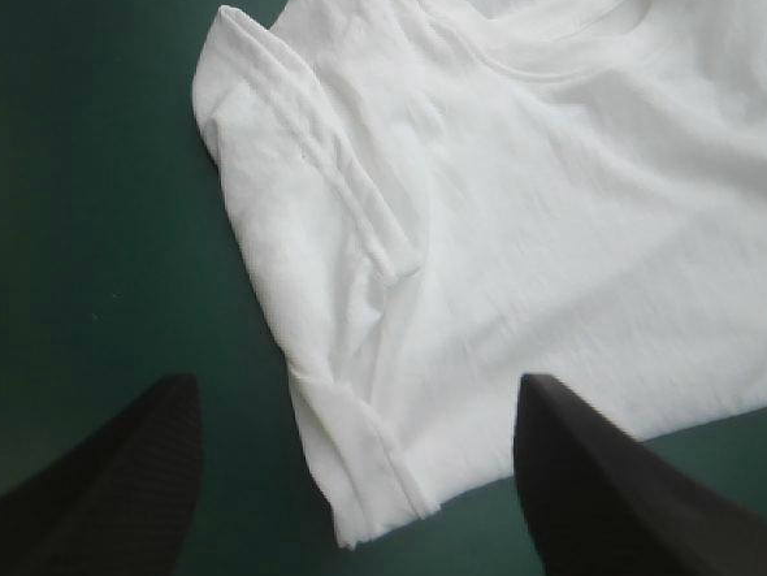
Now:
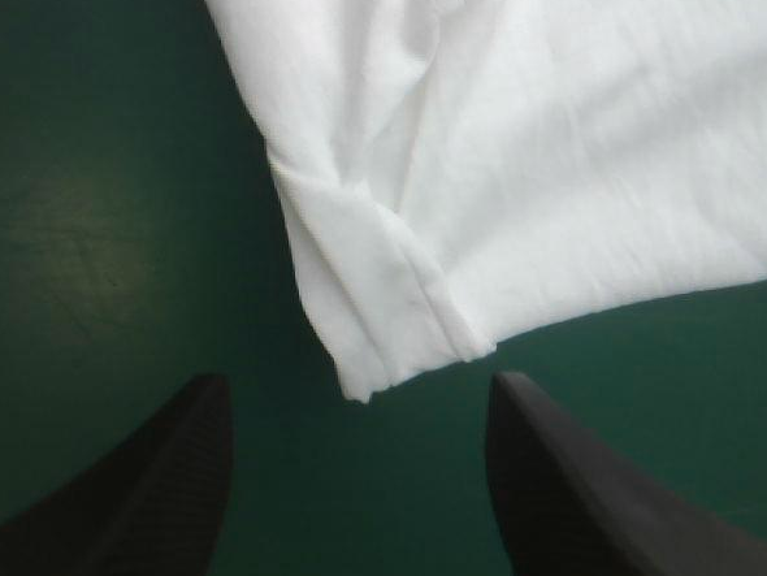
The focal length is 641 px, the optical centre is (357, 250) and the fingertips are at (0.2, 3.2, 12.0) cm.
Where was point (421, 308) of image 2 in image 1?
[387, 472]
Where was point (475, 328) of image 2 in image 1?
[424, 489]
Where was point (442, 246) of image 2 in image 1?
[398, 428]
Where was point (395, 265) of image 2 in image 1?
[370, 436]
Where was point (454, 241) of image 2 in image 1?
[405, 426]
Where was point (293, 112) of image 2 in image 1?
[305, 341]
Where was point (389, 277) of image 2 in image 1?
[366, 445]
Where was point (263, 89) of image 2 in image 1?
[288, 329]
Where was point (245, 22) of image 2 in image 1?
[278, 294]
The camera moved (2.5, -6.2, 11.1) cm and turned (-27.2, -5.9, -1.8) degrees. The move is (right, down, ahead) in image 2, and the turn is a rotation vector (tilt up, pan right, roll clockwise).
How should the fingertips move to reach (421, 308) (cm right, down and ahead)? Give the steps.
Same point in image 1: (387, 472)
Lens distortion: small
Without the rotation = (387, 472) rotated by (27.2, 5.9, 1.8) degrees = (450, 161)
Disparity in y = 161 - 308 = -147 px
Pixels from centre = 161 - 250 = -89 px
Depth = (focal length × move down - pixels from centre × move ahead) / disparity = (641 × (-6.2) - (-89) × 11.1) / (-147) = (-3974.2 - (-987.9)) / (-147) = -2986.3 / (-147) = 20.3 cm
Right of the camera = (x - centre x) × depth / focal length = (421 - 357) × 20.3 / 641 = 2.0 cm
Down from the camera = (y - centre y) × depth / focal length = (308 - 250) × 20.3 / 641 = 1.8 cm
From the fingertips = (right, down, depth) - fingertips = (2.0, 1.8, 20.3) - (0.2, 3.2, 12.0) = (1.8, -1.4, 8.3) cm
Between the fingers? no
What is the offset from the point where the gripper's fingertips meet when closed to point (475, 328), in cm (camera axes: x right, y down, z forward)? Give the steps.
Same point in image 1: (424, 489)
Lens distortion: small
Without the rotation = (424, 489) rotated by (27.2, 5.9, 1.8) degrees = (484, 178)
Disparity in y = 178 - 328 = -150 px
Pixels from centre = 178 - 250 = -72 px
Depth = (focal length × move down - pixels from centre × move ahead) / disparity = (641 × (-6.2) - (-72) × 11.1) / (-150) = (-3974.2 - (-799.2)) / (-150) = -3175 / (-150) = 21.2 cm
Right of the camera = (x - centre x) × depth / focal length = (475 - 357) × 21.2 / 641 = 3.9 cm
Down from the camera = (y - centre y) × depth / focal length = (328 - 250) × 21.2 / 641 = 2.6 cm
From the fingertips = (right, down, depth) - fingertips = (3.9, 2.6, 21.2) - (0.2, 3.2, 12.0) = (3.7, -0.6, 9.2) cm
Between the fingers? no
